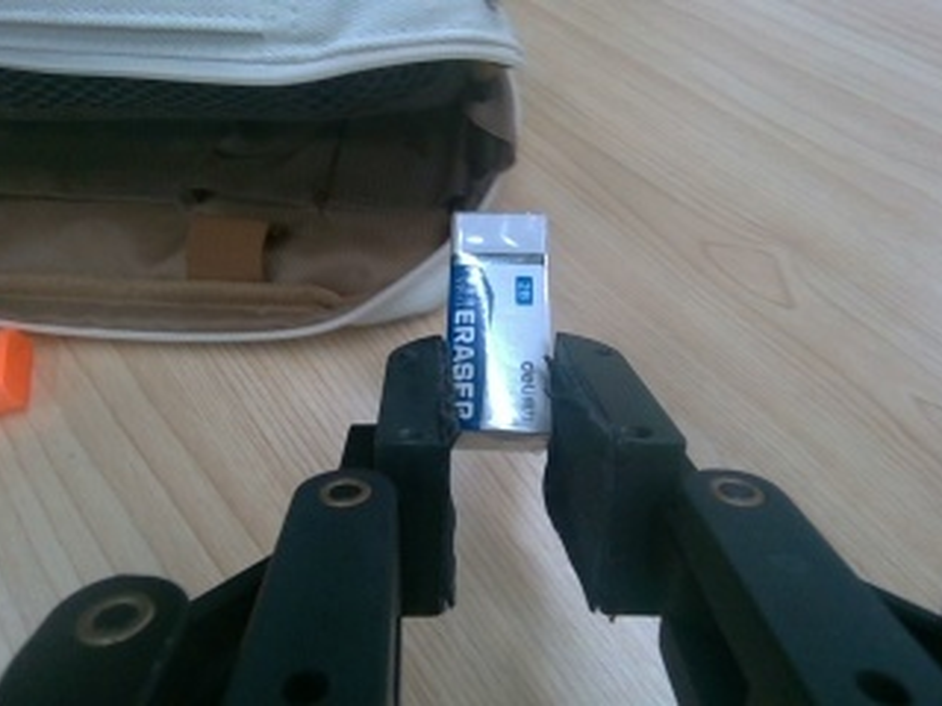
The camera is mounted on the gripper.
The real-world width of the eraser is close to 0.6 inches.
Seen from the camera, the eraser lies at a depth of 3.7 inches.
